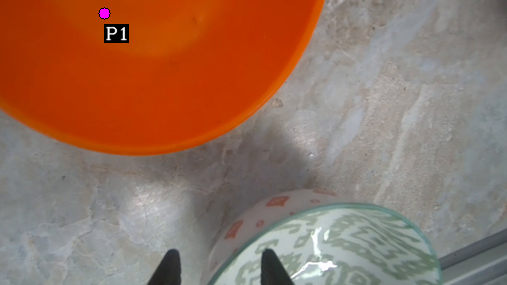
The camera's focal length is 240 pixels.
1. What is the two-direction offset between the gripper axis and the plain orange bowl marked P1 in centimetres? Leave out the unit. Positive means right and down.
-4.9, -8.0
